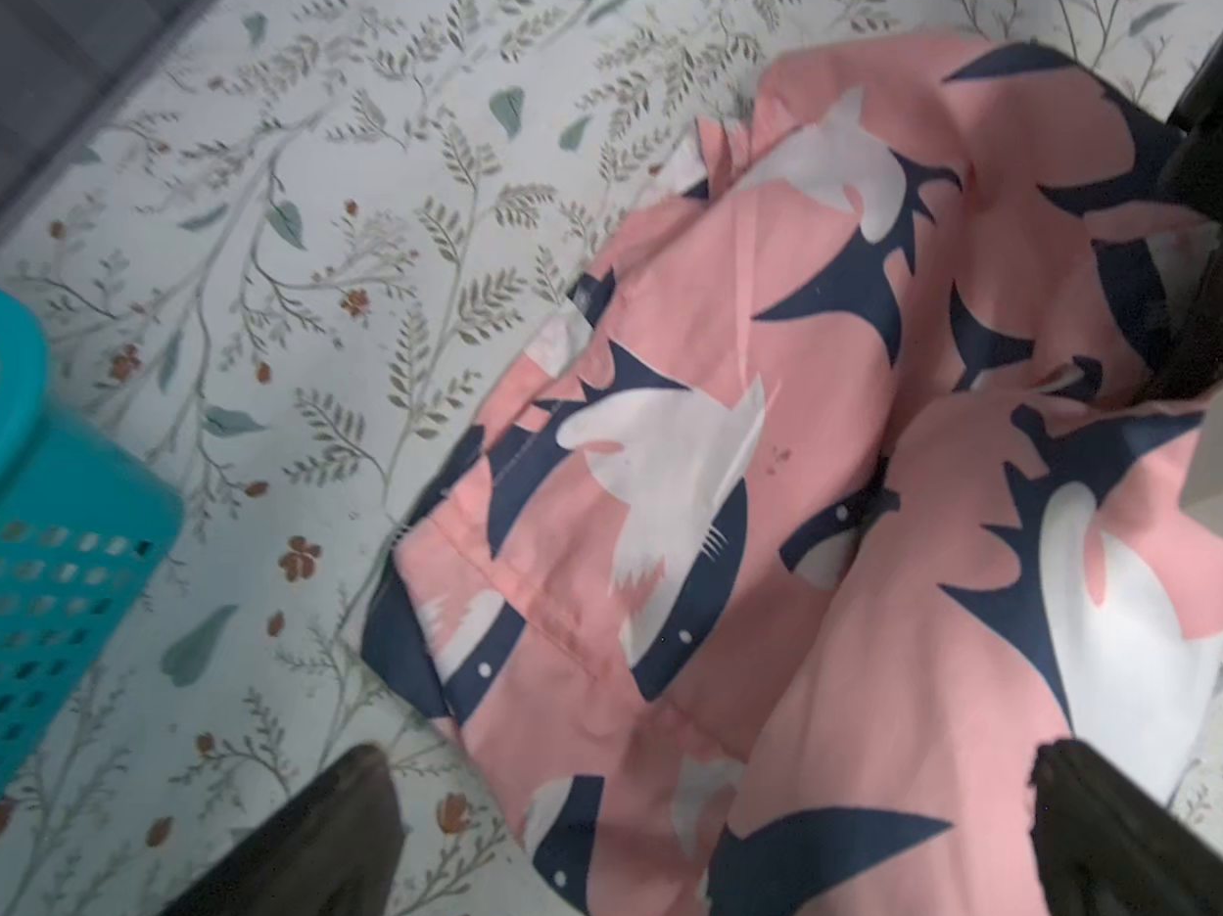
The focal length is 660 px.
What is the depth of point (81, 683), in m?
0.25
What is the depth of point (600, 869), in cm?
19.6
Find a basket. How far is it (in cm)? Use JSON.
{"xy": [33, 510], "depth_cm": 19.5}
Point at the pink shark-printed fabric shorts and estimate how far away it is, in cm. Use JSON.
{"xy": [797, 555], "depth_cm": 22.0}
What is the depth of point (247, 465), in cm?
27.4
